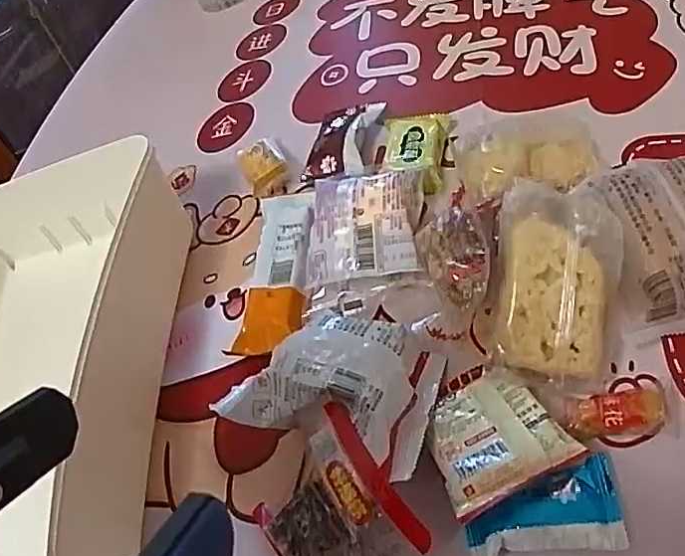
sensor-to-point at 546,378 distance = 30.1 centimeters
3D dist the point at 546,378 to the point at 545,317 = 3.6 centimeters
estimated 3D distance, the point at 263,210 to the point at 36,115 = 108.3 centimeters
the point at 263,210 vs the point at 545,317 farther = The point at 263,210
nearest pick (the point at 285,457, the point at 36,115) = The point at 285,457
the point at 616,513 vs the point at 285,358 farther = The point at 285,358
